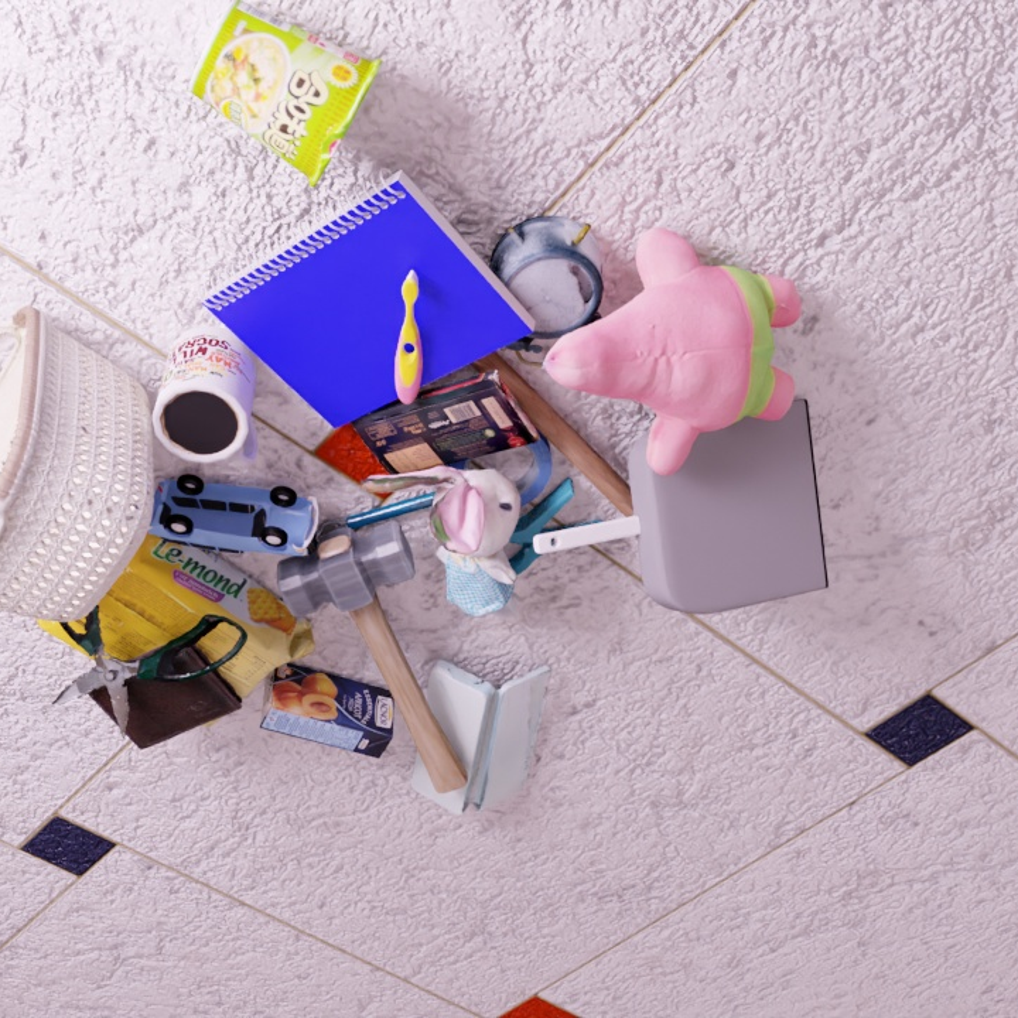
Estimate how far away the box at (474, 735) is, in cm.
133.5
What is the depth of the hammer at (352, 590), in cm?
122.8
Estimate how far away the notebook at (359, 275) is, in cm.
100.7
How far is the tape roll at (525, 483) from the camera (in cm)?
113.3
